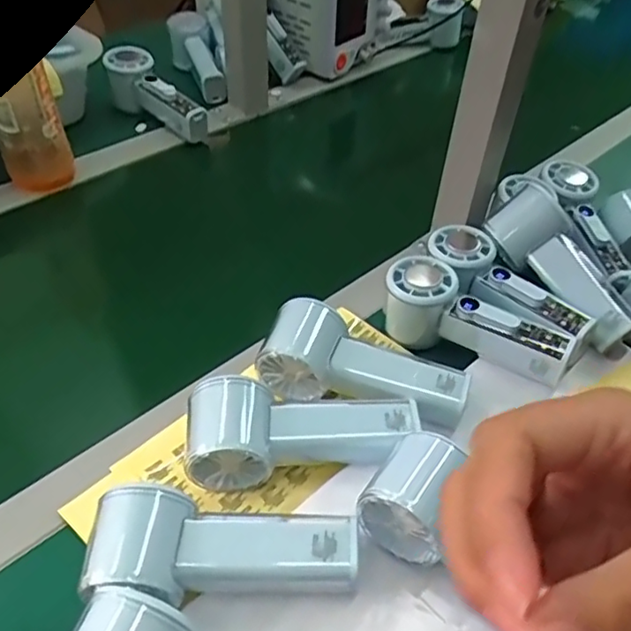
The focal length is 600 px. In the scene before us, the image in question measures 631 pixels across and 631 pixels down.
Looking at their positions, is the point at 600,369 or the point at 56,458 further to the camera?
the point at 56,458

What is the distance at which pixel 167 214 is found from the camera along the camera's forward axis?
105.6 centimetres

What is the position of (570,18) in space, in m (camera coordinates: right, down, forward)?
(0.532, -0.619, 1.252)

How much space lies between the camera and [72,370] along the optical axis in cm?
108.1

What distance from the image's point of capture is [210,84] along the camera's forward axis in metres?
0.77

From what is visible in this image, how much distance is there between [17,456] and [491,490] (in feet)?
3.78

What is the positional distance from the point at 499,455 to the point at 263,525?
224 millimetres

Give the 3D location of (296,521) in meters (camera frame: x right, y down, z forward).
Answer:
(-0.011, 0.120, 0.344)

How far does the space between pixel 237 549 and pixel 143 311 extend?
0.88 meters

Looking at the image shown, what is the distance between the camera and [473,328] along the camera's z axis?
465mm

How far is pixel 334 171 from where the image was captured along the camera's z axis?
96.7 cm

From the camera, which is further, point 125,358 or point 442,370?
point 125,358

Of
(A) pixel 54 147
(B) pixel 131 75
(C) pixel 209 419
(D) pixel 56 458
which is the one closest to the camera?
(C) pixel 209 419

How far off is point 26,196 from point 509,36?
1.599ft

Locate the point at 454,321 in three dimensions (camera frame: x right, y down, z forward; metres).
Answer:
(0.110, 0.005, 0.470)

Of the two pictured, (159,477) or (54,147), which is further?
(54,147)

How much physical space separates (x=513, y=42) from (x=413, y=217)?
525 millimetres

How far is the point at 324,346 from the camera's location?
1.413ft

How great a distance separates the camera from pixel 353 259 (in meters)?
1.07

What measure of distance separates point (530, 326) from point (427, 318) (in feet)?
0.26

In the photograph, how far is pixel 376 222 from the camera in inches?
39.77

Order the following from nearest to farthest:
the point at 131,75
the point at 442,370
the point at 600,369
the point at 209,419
the point at 209,419 → the point at 442,370 → the point at 600,369 → the point at 131,75

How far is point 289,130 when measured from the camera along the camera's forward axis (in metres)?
0.92
